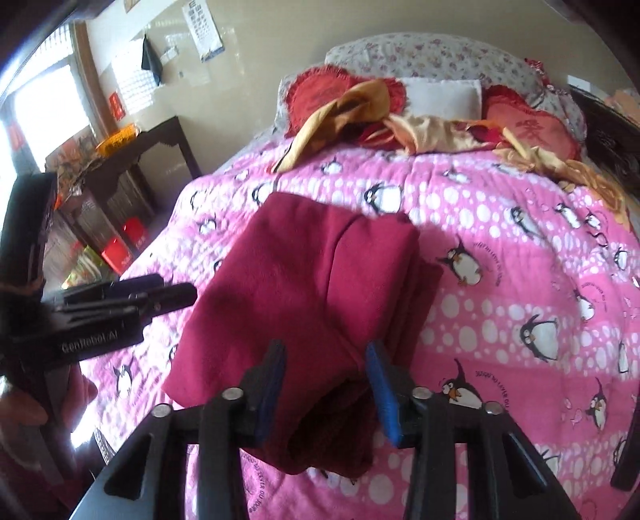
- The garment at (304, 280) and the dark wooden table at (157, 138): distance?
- About 1727 millimeters apart.
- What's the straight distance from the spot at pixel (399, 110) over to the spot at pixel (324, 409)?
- I'd say 789 millimeters.
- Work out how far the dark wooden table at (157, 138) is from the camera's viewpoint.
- The dark wooden table at (157, 138) sits about 1152 millimeters away.
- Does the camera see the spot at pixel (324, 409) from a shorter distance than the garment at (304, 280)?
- Yes
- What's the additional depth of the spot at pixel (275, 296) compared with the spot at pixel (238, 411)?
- Estimated 129 millimeters.
